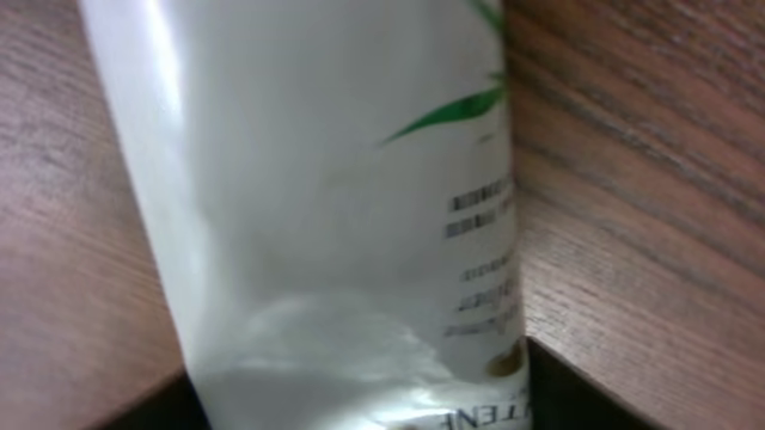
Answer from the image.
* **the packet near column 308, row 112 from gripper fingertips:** 2.5 in.
